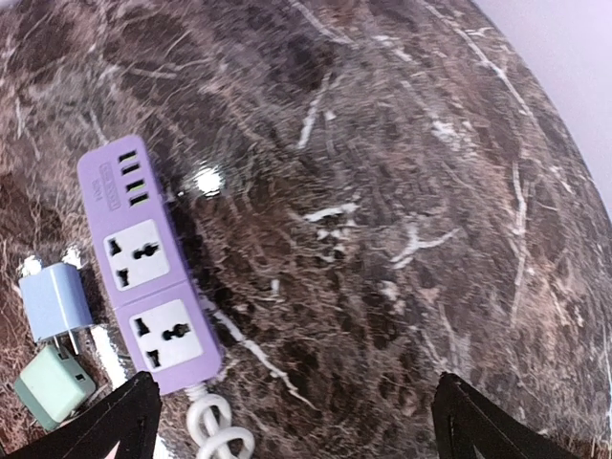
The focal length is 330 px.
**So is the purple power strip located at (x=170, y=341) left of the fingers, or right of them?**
Left

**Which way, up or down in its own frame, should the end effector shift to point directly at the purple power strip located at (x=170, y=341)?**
Down

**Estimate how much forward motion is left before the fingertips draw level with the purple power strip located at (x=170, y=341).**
6.0 cm

